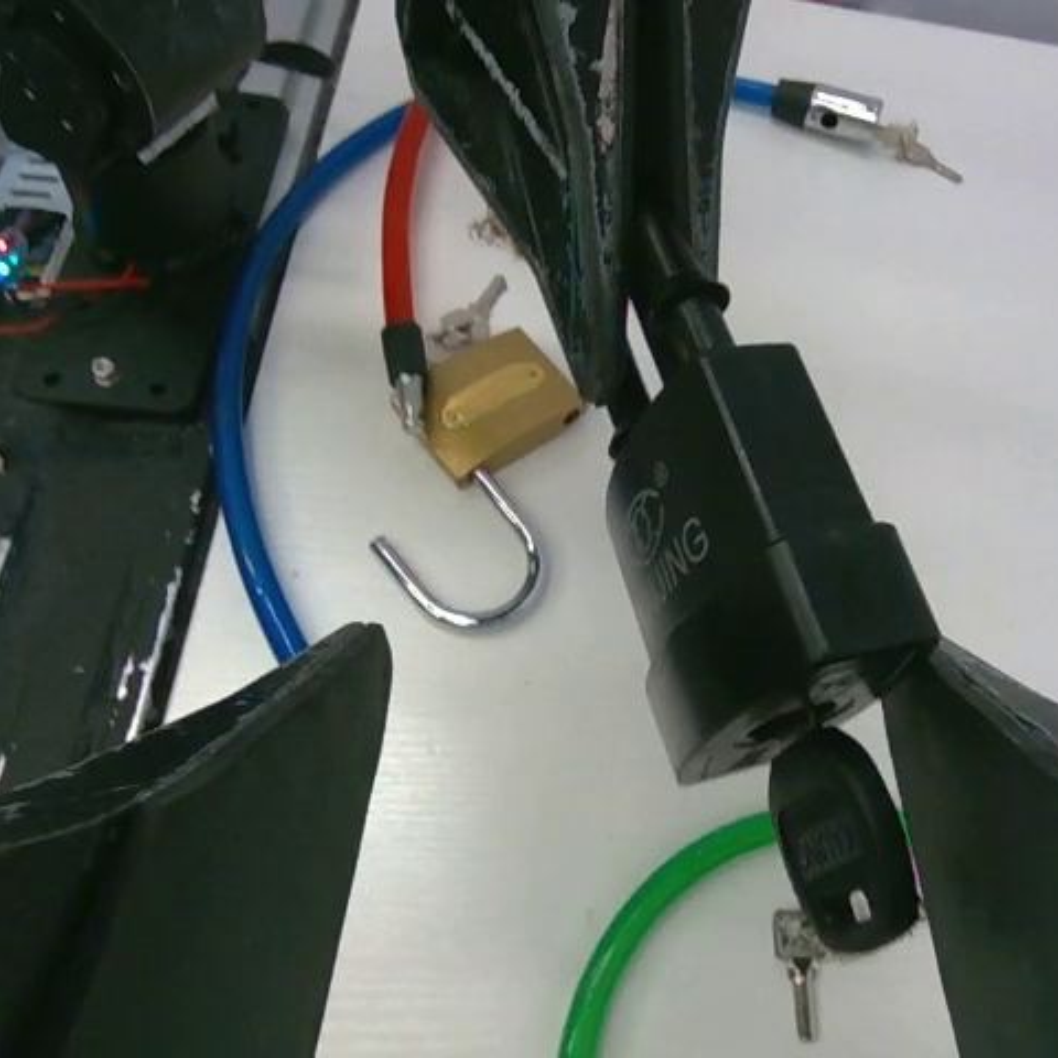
Measure longest side of the key @ (832, 805). Measure in inches. Number only.
Answer: 1.1
